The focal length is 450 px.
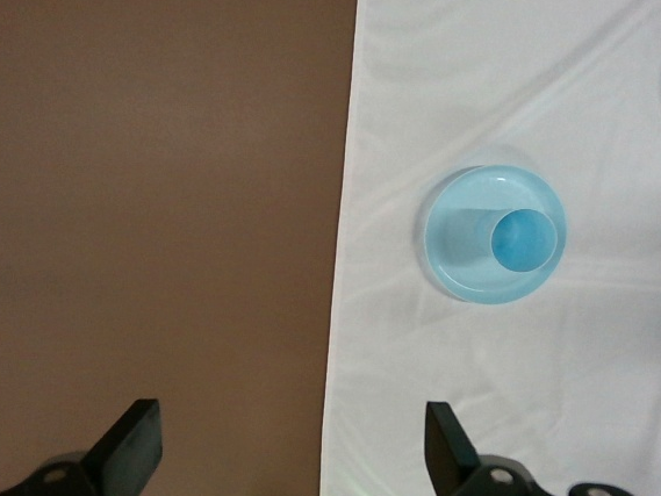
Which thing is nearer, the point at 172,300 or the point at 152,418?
the point at 152,418

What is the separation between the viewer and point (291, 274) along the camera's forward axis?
0.62 m

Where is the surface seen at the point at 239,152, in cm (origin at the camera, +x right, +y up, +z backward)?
(-11.9, 12.4, -58.9)

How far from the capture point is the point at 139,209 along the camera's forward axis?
0.60 meters

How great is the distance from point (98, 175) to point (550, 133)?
0.59 m

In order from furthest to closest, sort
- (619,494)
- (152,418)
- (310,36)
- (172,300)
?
(172,300)
(310,36)
(152,418)
(619,494)

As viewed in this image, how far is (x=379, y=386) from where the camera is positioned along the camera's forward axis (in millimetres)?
644

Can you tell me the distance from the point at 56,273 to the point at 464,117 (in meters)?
0.59

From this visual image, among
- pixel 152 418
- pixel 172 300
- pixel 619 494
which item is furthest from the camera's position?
pixel 172 300

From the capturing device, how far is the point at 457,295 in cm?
61.4

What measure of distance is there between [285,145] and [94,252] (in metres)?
0.30

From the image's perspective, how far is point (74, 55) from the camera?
0.57 m

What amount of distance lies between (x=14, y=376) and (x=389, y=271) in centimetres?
56.8

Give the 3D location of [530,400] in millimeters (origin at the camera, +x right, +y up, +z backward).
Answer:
(287, -219, -646)

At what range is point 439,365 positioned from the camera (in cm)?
63.7

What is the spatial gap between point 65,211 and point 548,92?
2.143 feet

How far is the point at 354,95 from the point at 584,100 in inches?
11.46

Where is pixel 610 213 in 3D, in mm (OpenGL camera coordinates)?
(371, 46, -601)

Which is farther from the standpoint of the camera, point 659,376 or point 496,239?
point 659,376

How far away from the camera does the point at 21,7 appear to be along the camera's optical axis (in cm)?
55.8

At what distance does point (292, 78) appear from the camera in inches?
22.56

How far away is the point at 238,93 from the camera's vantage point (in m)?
0.58
